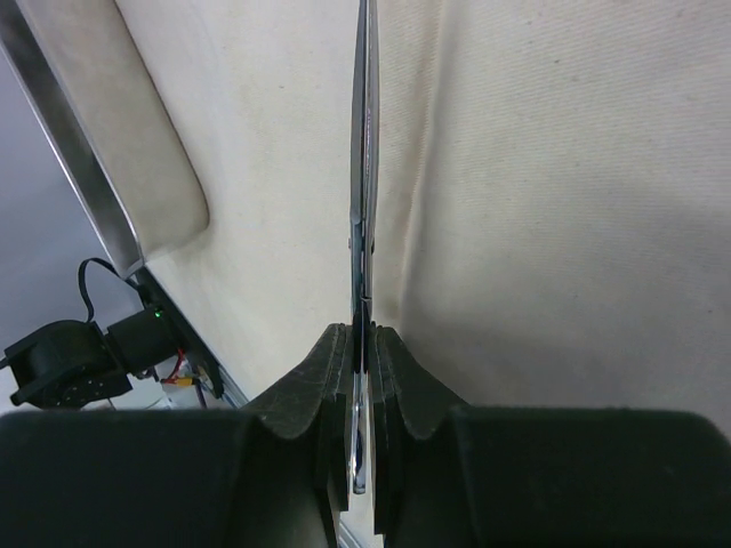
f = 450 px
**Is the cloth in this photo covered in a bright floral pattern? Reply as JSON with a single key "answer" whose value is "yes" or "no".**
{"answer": "no"}

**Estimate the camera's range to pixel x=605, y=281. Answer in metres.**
0.090 metres

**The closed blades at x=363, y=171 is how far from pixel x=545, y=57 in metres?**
0.054 metres

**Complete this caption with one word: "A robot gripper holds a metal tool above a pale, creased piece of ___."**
fabric

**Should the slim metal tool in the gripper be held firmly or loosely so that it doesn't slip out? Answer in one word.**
Firmly

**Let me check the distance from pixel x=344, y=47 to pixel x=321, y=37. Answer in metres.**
0.010 metres

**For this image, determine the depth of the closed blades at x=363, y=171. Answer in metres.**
0.122 metres

